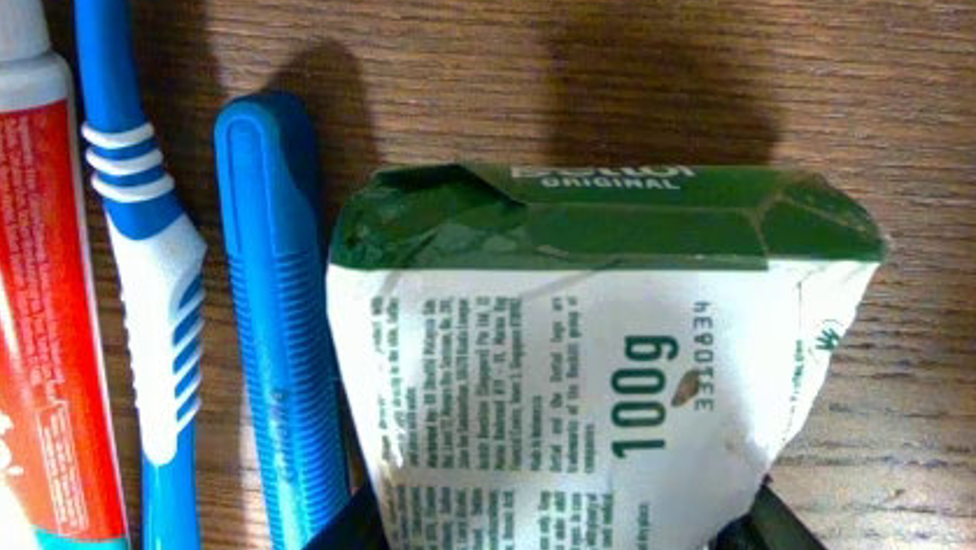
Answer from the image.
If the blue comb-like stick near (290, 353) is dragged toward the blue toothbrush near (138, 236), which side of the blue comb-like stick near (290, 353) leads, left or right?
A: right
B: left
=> B
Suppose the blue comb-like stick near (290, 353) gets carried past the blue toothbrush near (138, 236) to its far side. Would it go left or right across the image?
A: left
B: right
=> A
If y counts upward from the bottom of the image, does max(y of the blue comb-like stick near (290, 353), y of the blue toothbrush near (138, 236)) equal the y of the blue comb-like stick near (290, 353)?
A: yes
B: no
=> B
